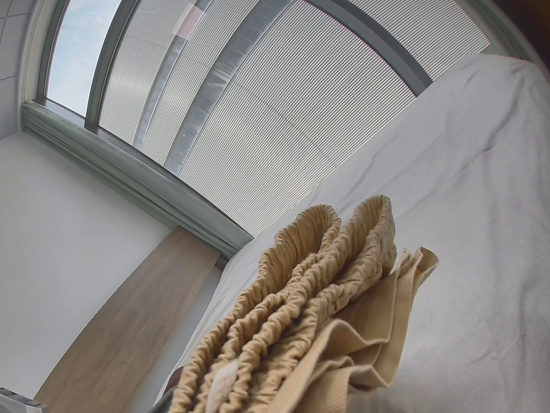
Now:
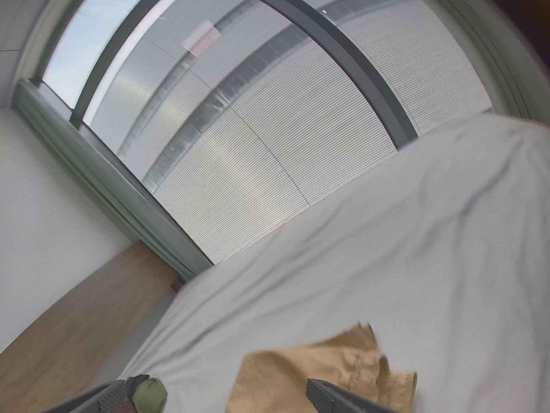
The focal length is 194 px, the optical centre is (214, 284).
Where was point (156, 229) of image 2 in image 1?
[192, 213]
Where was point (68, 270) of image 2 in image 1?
[117, 265]
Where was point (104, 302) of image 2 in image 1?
[156, 289]
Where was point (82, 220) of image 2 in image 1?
[120, 218]
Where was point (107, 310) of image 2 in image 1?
[161, 295]
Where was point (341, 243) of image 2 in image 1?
[381, 190]
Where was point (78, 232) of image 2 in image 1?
[119, 229]
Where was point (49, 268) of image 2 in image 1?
[99, 266]
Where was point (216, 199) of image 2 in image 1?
[246, 173]
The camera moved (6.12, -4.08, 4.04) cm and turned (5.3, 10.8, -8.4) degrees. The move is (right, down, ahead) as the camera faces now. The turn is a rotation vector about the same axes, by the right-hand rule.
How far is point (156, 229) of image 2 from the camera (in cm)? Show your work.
Same point in image 1: (192, 213)
Lens distortion: small
Corrected for the turn = (192, 213) rotated by (-5.3, -10.8, 8.4) degrees = (165, 226)
Shift in x = 165 - 156 = 9 px, too small to triangulate
Estimated depth ≈ 122.5 cm
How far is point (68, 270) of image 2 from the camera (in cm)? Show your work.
Same point in image 1: (117, 265)
Lens distortion: too large to triangulate
Estimated depth ≈ 96.1 cm
